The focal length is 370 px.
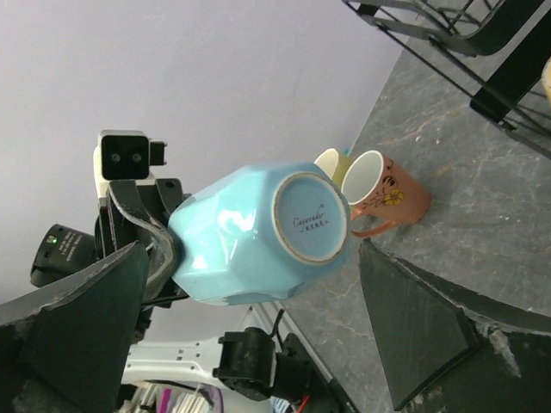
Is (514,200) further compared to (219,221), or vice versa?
(514,200)

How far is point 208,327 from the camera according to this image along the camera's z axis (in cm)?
85.8

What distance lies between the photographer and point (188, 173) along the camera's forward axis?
77.2 centimetres

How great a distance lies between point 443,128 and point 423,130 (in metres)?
0.04

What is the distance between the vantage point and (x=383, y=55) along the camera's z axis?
84.9cm

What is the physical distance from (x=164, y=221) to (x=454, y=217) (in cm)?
37.2

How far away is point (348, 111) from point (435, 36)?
0.63 meters

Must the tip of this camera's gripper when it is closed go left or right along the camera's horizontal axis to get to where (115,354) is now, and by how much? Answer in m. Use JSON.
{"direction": "left", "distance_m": 0.040}

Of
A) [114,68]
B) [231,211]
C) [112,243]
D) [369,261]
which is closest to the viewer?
[369,261]

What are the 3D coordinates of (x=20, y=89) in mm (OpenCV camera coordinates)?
(-465, -214, 649)

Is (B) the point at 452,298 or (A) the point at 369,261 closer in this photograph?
(B) the point at 452,298

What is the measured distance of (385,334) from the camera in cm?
12.0

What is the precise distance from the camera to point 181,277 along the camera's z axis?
0.724 feet

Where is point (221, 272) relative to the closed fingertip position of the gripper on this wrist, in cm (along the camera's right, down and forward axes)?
(-1.8, 1.6, 3.6)

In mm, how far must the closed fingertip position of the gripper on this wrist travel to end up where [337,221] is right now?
55

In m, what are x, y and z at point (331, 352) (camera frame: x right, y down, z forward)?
(0.084, 0.224, 0.574)

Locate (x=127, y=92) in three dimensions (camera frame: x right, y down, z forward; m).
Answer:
(-0.287, -0.221, 0.705)

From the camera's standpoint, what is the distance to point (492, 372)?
0.07 metres

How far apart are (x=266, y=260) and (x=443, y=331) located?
9.6cm

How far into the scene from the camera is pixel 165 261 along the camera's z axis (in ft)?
0.72

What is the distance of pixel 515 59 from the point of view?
0.42 metres

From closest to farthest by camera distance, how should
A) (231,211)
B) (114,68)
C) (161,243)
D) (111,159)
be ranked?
(231,211) → (161,243) → (111,159) → (114,68)

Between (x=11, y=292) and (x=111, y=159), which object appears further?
(x=11, y=292)

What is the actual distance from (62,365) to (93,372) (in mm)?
18

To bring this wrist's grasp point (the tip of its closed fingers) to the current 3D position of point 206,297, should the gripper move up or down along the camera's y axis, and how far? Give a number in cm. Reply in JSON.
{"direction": "down", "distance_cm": 3.6}

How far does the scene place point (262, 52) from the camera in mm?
767

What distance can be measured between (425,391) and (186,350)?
0.52 meters
